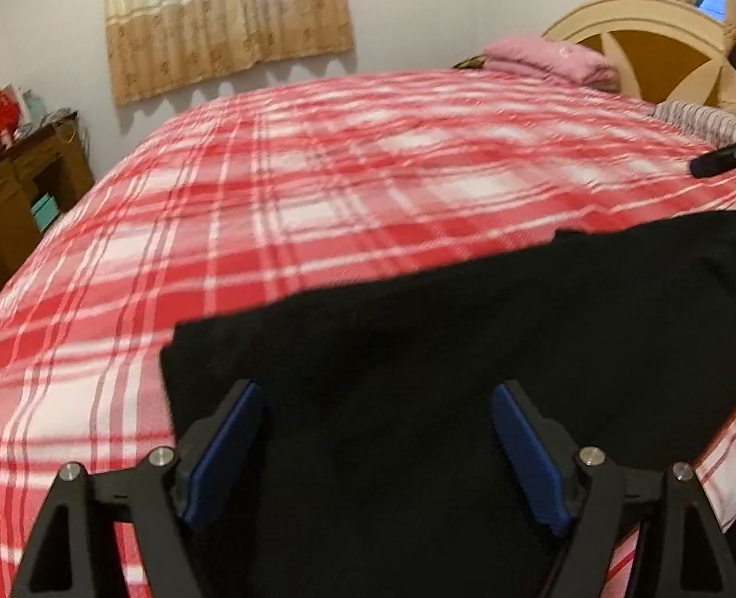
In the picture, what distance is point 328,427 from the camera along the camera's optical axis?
113 mm

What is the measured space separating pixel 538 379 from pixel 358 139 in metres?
0.397

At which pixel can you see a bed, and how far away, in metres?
[328, 197], 0.299 metres

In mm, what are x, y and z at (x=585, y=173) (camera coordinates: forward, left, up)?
(330, -249, 143)

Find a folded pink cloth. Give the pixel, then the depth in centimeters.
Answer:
(547, 62), 102.1 centimeters

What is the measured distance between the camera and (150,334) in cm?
16.3

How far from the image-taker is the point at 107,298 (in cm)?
18.5

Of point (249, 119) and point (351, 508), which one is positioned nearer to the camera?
point (351, 508)

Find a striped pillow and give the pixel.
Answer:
(702, 120)

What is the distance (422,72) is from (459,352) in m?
1.369

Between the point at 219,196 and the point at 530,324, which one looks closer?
the point at 530,324

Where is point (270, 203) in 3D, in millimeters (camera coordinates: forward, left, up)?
(294, 86, 84)

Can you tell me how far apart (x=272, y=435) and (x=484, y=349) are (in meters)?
0.089

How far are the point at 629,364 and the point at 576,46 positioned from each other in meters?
1.570

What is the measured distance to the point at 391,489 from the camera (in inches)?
3.83

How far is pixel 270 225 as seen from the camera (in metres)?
0.261

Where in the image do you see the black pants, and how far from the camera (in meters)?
[443,359], 0.135 meters

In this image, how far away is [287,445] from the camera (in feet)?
0.351

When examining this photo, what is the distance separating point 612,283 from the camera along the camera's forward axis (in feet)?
0.555

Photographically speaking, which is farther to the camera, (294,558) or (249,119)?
(249,119)

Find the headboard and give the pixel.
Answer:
(639, 42)

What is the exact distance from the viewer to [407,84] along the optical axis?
888 millimetres
